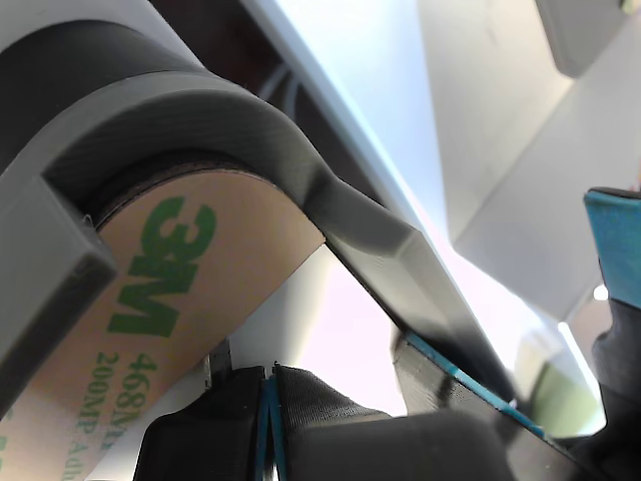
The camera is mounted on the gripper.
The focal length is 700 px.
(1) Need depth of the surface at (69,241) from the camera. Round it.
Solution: 8 cm.
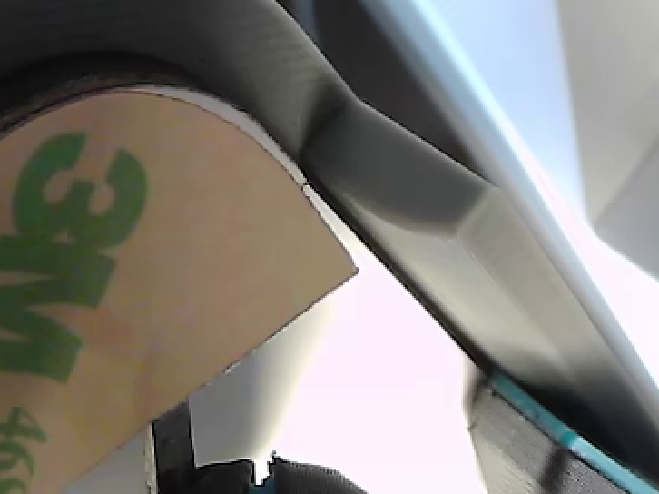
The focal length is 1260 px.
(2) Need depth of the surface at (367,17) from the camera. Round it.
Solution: 26 cm.
